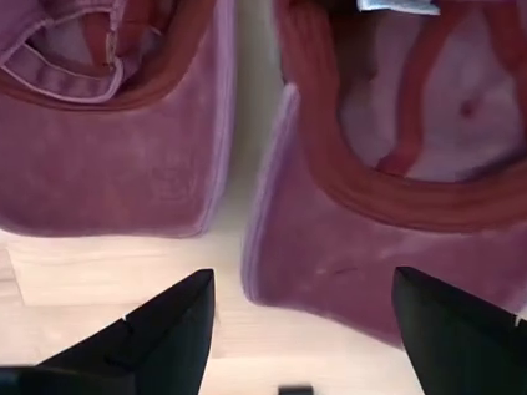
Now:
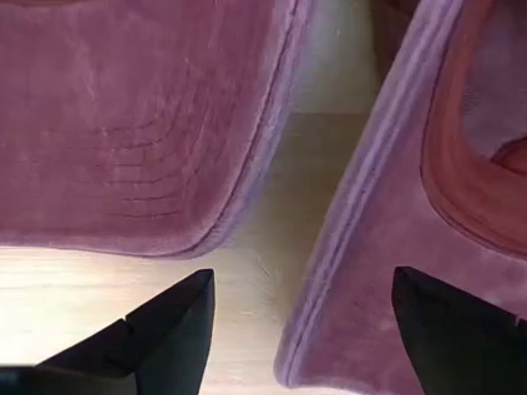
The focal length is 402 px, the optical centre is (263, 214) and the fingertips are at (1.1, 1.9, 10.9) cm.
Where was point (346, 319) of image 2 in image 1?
[290, 266]
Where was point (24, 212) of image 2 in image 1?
[114, 217]
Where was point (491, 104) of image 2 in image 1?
[362, 138]
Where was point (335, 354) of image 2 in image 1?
[289, 288]
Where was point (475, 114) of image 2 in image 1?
[357, 143]
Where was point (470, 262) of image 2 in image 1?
[366, 232]
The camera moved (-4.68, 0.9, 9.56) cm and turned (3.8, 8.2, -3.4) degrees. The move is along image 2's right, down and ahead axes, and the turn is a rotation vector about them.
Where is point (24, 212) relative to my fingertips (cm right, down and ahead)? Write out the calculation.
In image 1: (114, 217)
Lens distortion: small, but the parallax is too slight for a reliable depth
Estimated depth ≈ 12.0 cm
Right of the camera = (x - centre x) × depth / focal length = (24 - 263) × 12.0 / 402 = -7.1 cm
Down from the camera = (y - centre y) × depth / focal length = (212 - 214) × 12.0 / 402 = -0.1 cm
Offset = (right, down, depth) - fingertips = (-7.1, -0.1, 12.0) - (1.1, 1.9, 10.9) = (-8.2, -2.0, 1.1) cm
Between the fingers? no
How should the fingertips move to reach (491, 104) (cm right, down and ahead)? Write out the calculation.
In image 1: (362, 138)
Lens distortion: small
With the camera's turn undone = (362, 138) rotated by (-3.8, -8.2, 3.4) degrees = (305, 171)
Shift in x = 305 - 491 = -186 px
Pixels from centre = 305 - 263 = 42 px
Depth = (focal length × move right - pixels from centre × move ahead) / shift = (402 × (-4.68) - 42 × 9.56) / (-186) = (-1881.36 - 401.52) / (-186) = -2282.88 / (-186) = 12.3 cm
Right of the camera = (x - centre x) × depth / focal length = (491 - 263) × 12.3 / 402 = 7.0 cm
Down from the camera = (y - centre y) × depth / focal length = (104 - 214) × 12.3 / 402 = -3.4 cm
Offset = (right, down, depth) - fingertips = (7.0, -3.4, 12.3) - (1.1, 1.9, 10.9) = (5.9, -5.3, 1.4) cm
Between the fingers? no
